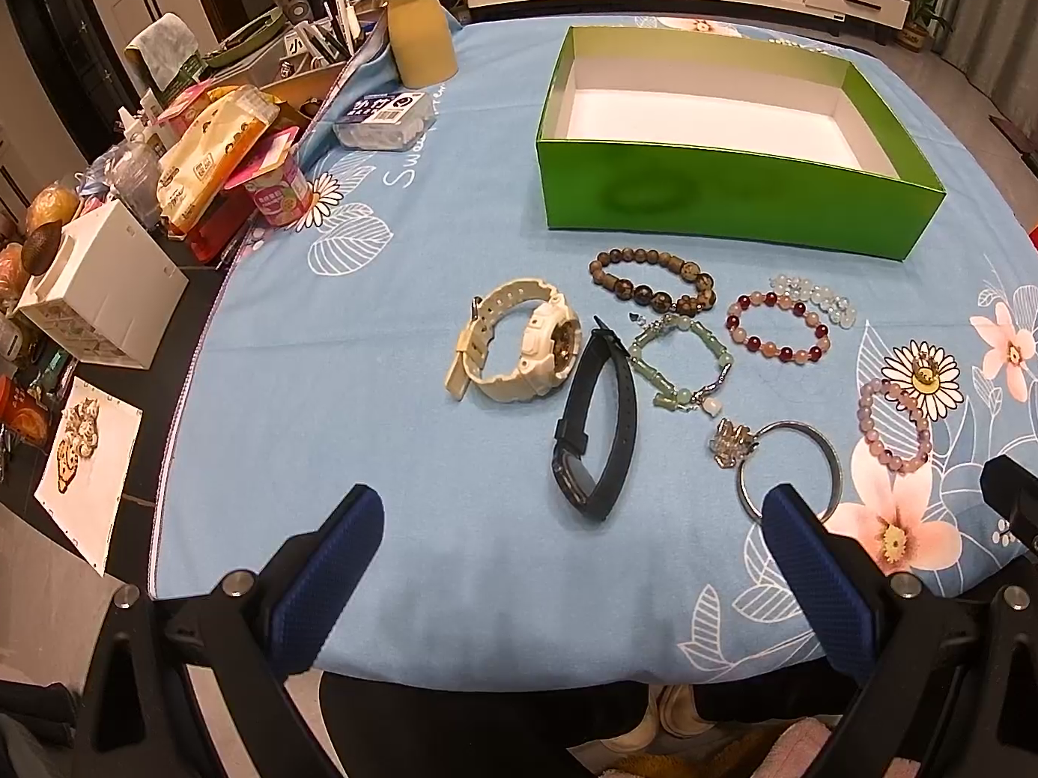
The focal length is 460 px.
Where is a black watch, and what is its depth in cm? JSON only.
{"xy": [568, 440], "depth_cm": 21.6}
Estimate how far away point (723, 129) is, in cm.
35.8
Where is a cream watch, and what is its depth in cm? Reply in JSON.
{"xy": [552, 342], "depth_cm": 22.0}
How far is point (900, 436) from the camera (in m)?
0.219
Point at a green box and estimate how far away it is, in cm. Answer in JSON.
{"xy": [639, 176], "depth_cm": 25.6}
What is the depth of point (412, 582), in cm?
19.8
